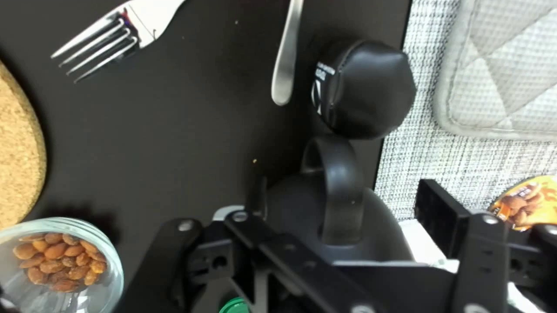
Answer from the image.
(1) Which sits further from the lens, the smooth black mug at 341,219 or the point at 264,229?
Solution: The smooth black mug at 341,219.
(2) If you measured from the camera, would the point at 7,22 or the point at 5,253 be closer?
Solution: The point at 7,22.
(3) i need the depth for the point at 216,249
Solution: Approximately 0.112 m.
(4) Give me the range from the camera to the point at 142,88.
Solution: Approximately 0.202 m.
